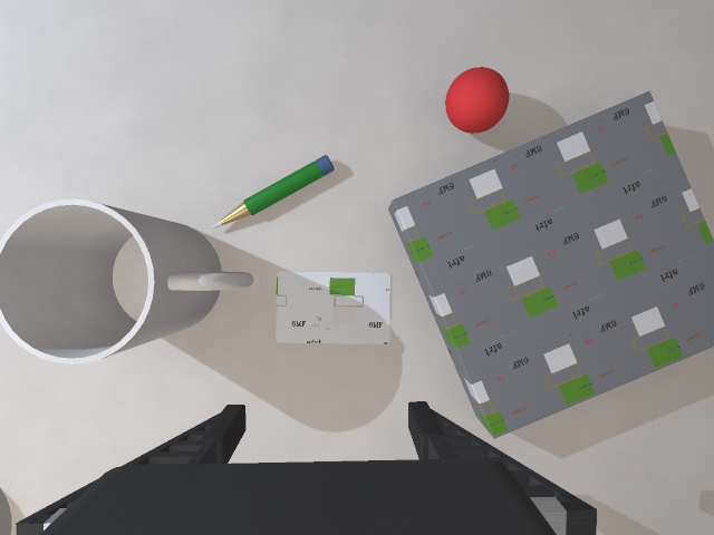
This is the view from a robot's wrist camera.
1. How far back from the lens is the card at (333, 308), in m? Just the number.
0.295
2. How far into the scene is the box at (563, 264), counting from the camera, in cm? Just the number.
25.5
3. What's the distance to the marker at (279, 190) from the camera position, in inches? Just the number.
11.2
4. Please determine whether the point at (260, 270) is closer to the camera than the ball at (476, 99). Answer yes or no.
no
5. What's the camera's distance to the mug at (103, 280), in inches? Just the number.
11.1
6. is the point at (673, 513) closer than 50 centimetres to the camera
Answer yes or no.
yes
